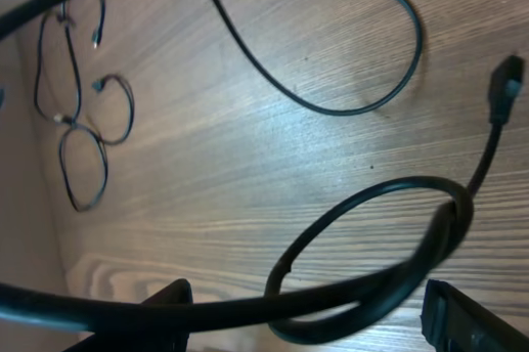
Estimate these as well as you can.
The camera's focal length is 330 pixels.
Is the plug at pixel <497, 93> on the left or right of the gripper as seen in the photo?
=> right
What's the z-distance of the plug at pixel <497, 93> from the camera?
=> 27.4 cm
